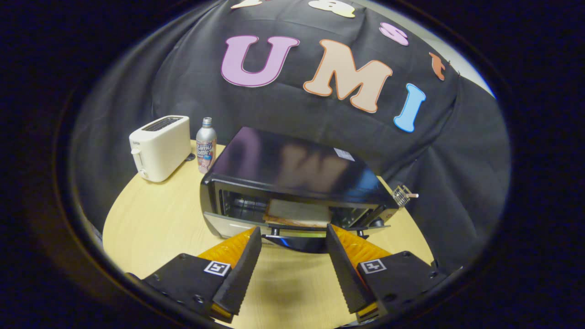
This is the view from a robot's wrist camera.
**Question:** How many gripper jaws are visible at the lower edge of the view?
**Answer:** There are two gripper jaws visible.

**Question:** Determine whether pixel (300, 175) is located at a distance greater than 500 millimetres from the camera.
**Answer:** no

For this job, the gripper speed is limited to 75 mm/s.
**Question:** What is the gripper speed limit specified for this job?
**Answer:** The gripper speed limit is 75 mm/s.

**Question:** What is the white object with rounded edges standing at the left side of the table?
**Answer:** A white toaster

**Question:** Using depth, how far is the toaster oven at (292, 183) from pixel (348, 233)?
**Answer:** 104 millimetres

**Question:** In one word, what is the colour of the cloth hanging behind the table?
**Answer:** Black

